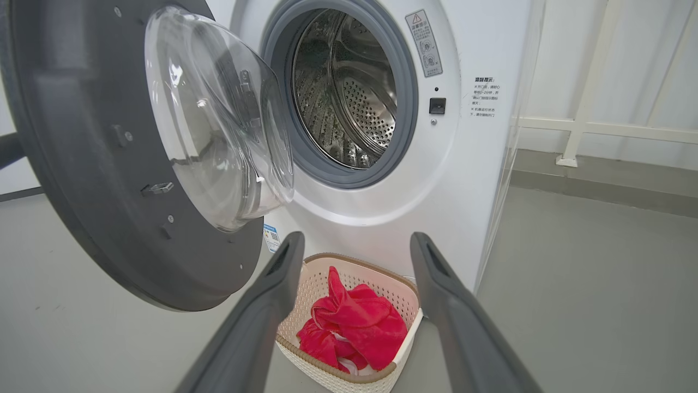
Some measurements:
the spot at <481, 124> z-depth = 33.0 centimeters
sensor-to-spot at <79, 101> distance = 16.1 centimeters
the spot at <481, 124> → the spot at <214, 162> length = 31.6 centimeters
